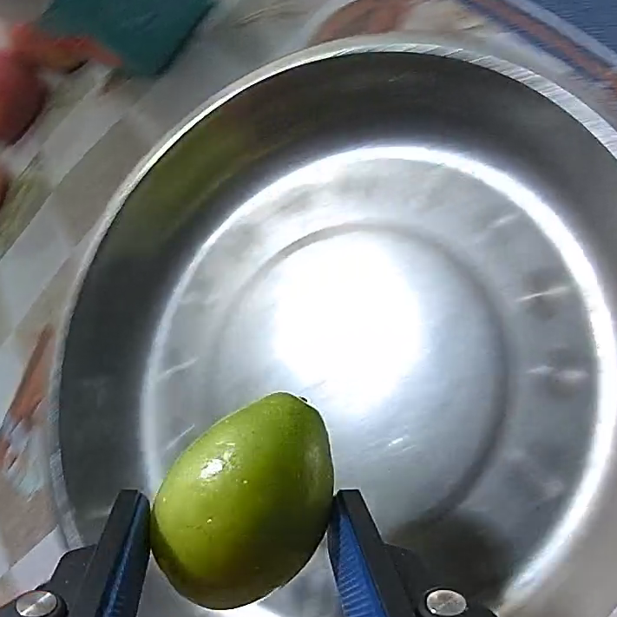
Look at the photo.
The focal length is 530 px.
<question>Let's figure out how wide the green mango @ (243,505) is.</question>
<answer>Roughly 0.048 m.</answer>
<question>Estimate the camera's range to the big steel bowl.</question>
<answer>Roughly 0.172 m.</answer>
